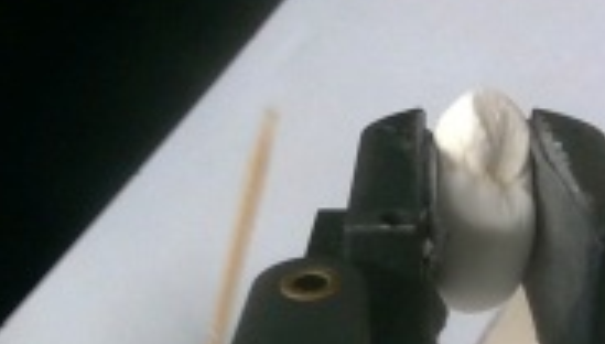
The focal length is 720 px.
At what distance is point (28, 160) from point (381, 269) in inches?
38.41

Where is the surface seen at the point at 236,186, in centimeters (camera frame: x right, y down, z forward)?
(-3.6, 0.8, 42.5)

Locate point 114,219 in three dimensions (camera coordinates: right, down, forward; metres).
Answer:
(-0.122, 0.031, 0.501)

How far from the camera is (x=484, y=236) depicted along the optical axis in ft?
0.30

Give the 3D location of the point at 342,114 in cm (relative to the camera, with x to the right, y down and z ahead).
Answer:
(2.3, -3.2, 39.9)

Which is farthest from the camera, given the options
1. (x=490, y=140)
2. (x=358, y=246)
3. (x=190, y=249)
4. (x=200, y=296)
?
(x=190, y=249)

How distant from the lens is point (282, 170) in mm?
403

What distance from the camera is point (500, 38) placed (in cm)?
34.8

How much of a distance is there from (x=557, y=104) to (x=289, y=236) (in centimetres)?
14.7

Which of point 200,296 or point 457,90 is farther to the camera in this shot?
point 200,296

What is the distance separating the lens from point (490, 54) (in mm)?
345

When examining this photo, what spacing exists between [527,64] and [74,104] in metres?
0.77

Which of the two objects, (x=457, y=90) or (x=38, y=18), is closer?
(x=457, y=90)

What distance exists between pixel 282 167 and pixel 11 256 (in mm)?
715

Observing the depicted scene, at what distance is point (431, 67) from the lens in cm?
37.0

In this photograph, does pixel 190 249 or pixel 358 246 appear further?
pixel 190 249

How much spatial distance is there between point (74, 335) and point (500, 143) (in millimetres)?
391

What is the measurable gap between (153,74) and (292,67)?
58.0 cm

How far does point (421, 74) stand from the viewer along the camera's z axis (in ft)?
1.23

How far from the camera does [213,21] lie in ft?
3.39

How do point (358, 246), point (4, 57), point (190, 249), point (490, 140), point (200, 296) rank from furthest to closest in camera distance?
point (4, 57) > point (190, 249) > point (200, 296) > point (490, 140) > point (358, 246)

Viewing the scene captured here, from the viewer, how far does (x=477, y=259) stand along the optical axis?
0.09m

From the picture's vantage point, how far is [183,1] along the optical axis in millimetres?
1007
